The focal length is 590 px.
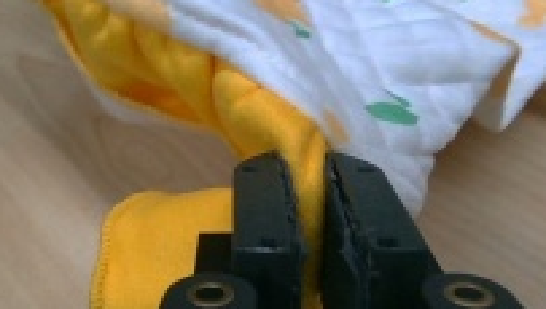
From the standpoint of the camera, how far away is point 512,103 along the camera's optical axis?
18.7cm

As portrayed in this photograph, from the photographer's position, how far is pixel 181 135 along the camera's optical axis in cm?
22.3

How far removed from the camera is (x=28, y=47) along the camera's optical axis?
260mm

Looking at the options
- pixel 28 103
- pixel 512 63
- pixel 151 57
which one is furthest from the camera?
pixel 28 103

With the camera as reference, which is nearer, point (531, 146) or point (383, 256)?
point (383, 256)

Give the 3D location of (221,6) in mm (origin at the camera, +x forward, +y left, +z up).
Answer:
(118, 10, 30)

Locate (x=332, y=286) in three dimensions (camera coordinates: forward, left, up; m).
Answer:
(0.087, -0.009, -0.020)

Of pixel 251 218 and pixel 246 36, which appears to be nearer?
pixel 251 218

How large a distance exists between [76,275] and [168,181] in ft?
0.149

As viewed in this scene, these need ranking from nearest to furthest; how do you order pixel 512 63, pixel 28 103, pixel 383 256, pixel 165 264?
pixel 383 256 → pixel 165 264 → pixel 512 63 → pixel 28 103

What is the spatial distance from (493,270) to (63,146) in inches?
6.31

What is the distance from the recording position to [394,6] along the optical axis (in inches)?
7.61

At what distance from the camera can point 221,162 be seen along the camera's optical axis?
21.4 centimetres

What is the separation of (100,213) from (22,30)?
113 millimetres

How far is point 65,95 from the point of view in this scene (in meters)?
0.240

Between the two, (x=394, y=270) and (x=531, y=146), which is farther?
(x=531, y=146)

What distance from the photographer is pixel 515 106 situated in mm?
187

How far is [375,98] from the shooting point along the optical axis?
0.537ft

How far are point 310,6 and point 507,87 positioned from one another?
0.217 feet

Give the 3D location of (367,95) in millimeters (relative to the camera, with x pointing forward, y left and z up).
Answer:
(164, -26, 16)

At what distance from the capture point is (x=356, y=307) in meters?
0.074

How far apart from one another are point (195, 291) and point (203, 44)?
0.197 feet

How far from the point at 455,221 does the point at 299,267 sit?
130 millimetres
